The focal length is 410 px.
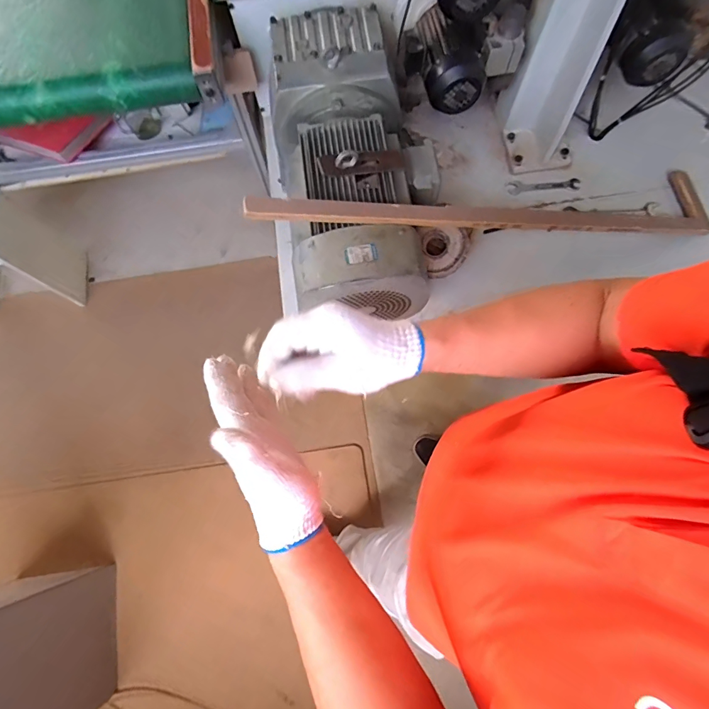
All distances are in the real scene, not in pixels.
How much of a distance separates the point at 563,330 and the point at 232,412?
315mm

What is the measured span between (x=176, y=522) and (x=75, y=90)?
1256 millimetres

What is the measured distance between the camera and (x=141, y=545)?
4.498 feet

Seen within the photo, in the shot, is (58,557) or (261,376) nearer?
(261,376)

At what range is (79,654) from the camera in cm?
120.7

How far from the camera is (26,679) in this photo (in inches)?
42.58

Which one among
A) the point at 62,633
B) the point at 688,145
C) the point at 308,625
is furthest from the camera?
the point at 62,633

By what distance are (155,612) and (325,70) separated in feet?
5.224

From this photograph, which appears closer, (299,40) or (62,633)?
(299,40)

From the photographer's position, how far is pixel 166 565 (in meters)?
1.364

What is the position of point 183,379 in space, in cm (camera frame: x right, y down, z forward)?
(-65.0, 9.5, 155.6)

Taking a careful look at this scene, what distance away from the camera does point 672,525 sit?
0.197 metres

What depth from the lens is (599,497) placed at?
0.240m

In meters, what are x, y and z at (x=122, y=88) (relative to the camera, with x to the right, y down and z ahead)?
(-0.463, -0.532, 0.817)

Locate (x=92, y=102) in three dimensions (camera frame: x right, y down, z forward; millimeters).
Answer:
(-533, -513, 830)

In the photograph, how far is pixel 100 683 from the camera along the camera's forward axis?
1234 mm

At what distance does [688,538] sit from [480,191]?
104.1 cm

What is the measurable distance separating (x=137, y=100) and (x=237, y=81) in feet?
0.900

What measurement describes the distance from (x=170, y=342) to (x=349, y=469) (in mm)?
851

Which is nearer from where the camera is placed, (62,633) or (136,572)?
(62,633)

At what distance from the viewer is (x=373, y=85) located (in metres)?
0.808

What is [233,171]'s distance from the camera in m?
1.608

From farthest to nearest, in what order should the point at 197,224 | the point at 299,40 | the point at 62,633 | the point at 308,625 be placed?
1. the point at 197,224
2. the point at 62,633
3. the point at 299,40
4. the point at 308,625
